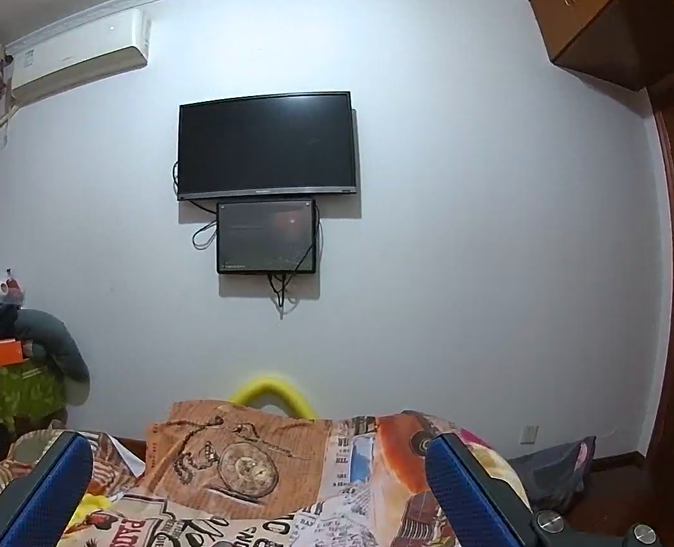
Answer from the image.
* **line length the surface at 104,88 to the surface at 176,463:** 183 cm.
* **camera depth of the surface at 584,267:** 161 cm.
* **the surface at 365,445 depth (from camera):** 89 cm.
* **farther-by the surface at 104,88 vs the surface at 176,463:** 93 cm.
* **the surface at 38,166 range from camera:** 159 cm.
